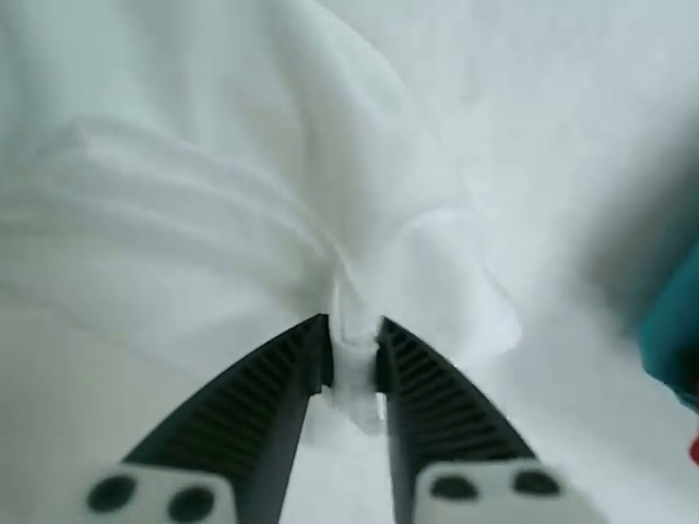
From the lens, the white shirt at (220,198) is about 13.7 cm away.
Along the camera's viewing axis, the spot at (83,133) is 13.3 cm out.
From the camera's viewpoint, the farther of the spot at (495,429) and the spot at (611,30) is the spot at (611,30).
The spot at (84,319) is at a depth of 15.5 cm.
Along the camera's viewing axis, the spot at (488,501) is 7.2 cm out.
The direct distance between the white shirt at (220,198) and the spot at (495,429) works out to 9.3 cm.
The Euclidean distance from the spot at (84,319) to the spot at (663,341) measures 17.0 cm.
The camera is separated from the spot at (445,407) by 9.8 cm.
